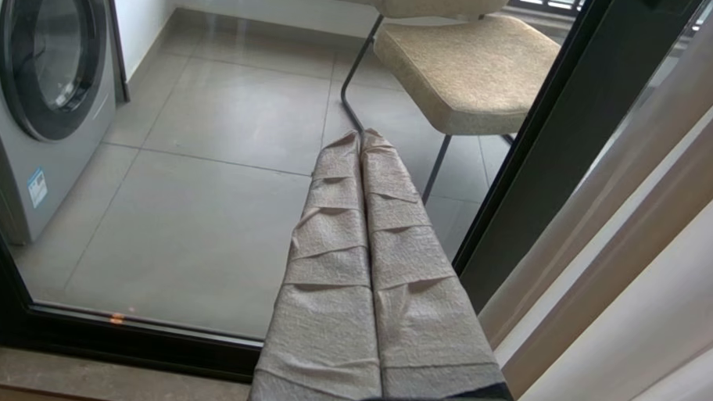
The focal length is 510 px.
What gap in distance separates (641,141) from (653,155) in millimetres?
13

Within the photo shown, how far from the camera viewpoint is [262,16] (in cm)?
167.0

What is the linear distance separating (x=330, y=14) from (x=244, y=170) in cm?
67.7

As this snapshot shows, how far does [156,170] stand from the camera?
1296mm

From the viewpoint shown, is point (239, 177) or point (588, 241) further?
point (239, 177)

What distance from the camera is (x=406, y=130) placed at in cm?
153.1

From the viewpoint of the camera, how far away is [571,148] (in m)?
0.599

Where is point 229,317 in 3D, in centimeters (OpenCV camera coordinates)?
(-27.7, 25.2, 108.2)

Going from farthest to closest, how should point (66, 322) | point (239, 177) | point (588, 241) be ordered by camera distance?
point (239, 177) > point (66, 322) > point (588, 241)

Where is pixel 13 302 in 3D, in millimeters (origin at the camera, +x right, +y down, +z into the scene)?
(-669, 199, 937)

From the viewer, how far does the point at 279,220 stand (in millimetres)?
1268

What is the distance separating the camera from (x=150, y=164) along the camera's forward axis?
1302 mm

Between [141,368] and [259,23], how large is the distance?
117.1cm

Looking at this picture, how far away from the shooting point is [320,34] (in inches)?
67.68

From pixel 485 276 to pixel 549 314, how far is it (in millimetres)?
248

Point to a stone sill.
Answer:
[112, 382]

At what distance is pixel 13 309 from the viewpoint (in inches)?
37.44

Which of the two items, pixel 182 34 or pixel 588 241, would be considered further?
pixel 182 34
